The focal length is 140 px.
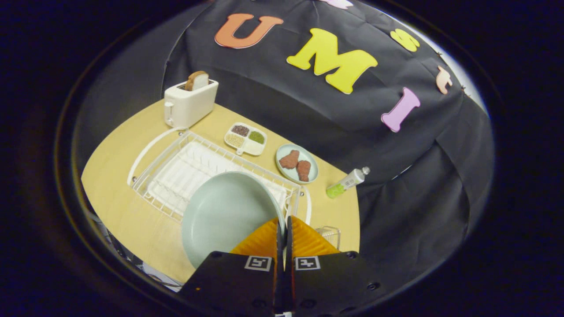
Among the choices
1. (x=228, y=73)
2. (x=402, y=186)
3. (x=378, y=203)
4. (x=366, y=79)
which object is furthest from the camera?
(x=378, y=203)

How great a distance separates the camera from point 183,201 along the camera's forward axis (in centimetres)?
29.2

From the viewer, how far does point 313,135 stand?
2.521 ft

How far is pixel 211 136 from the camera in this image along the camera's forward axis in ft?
1.639

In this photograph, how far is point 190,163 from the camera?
37.6 cm

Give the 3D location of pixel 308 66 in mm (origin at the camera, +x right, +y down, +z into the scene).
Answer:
(104, -505, 503)

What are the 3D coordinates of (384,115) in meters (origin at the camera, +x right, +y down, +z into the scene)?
(0.525, -0.288, 0.581)

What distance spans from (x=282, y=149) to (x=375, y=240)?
961 mm

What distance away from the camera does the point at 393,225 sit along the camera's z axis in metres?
0.643

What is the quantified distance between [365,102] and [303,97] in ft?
1.050

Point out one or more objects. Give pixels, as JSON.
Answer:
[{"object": "white wire dish rack", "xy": [176, 171]}, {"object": "pale wooden desk", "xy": [132, 220]}, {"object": "small clear wire basket", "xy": [329, 234]}, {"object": "pale green round plate", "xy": [224, 215]}]

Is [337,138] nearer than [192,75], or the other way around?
[192,75]

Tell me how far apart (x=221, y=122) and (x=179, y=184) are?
1.286ft

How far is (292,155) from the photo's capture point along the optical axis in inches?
24.88

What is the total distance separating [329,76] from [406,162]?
2.685ft

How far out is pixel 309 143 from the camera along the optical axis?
80.8cm

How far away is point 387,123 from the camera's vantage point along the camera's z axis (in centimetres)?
60.8
